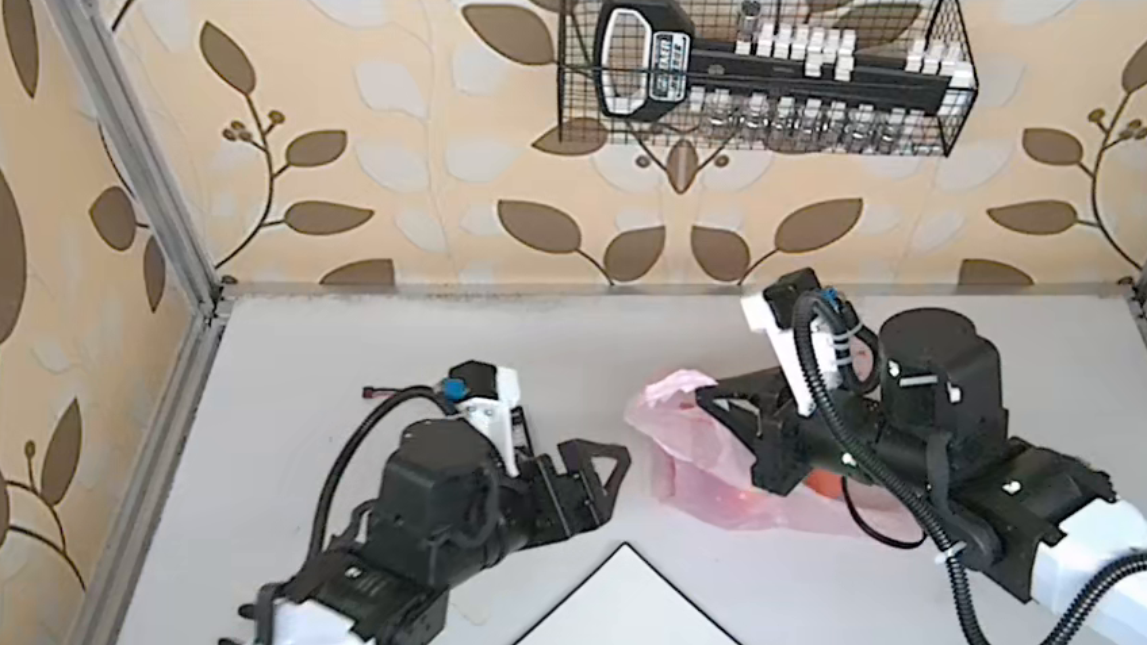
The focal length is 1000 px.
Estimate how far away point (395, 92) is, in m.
1.056
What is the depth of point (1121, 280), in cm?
126.3
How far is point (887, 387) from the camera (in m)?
0.606
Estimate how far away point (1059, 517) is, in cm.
56.1
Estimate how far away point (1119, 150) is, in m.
1.102
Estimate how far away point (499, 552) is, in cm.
70.3
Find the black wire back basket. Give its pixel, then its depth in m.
(691, 38), 0.840 m
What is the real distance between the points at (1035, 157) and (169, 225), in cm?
100.5
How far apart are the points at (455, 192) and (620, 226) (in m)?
0.198
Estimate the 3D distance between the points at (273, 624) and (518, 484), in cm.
21.4
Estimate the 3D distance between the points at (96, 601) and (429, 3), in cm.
69.4
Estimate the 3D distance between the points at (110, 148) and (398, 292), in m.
0.353
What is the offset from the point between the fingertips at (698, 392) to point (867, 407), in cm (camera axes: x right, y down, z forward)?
10.5, 1.0, -9.6
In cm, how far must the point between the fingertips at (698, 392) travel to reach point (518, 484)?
15.3
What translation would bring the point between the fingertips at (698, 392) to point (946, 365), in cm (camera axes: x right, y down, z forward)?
12.7, -1.6, -18.7
